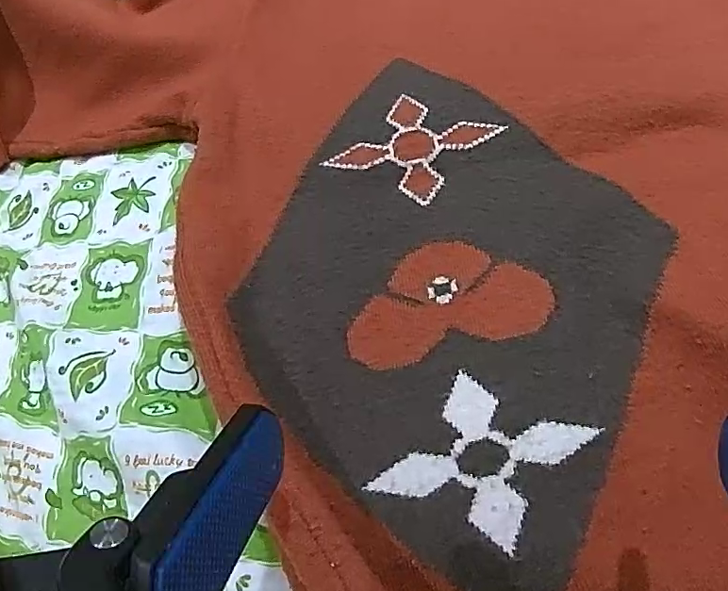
Operator: Tell me the distance between the spot at (556, 465) and the spot at (366, 257). In mm, please.
Robot: 103
Operator: How far does the camera sit from the spot at (208, 530) in mm?
Robot: 90
Operator: the spot at (294, 127) or the spot at (542, 260) nearer to camera
Robot: spot at (542, 260)
Operator: Along the viewing direction, how far away is the spot at (190, 305) in mm?
Robot: 226
